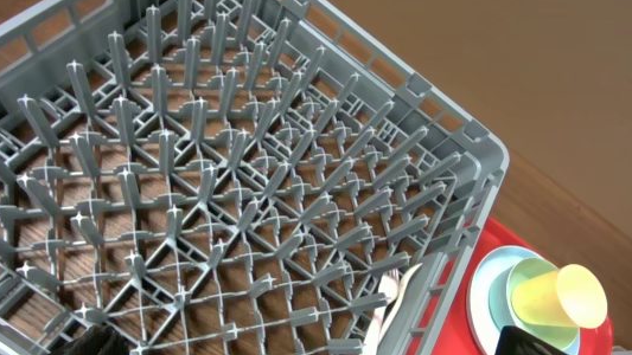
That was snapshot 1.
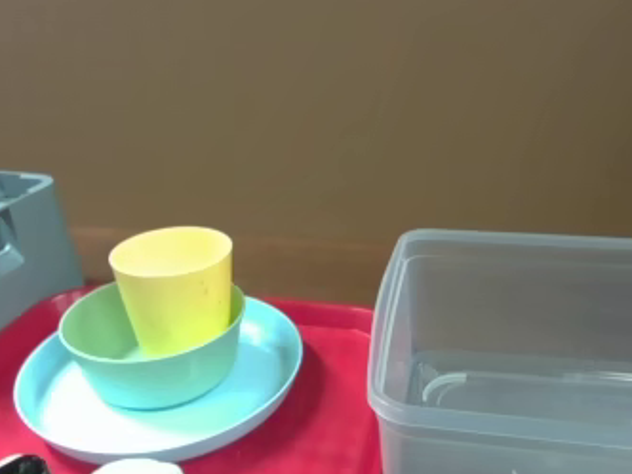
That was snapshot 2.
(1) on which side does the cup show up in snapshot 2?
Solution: Left.
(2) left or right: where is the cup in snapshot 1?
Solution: Right.
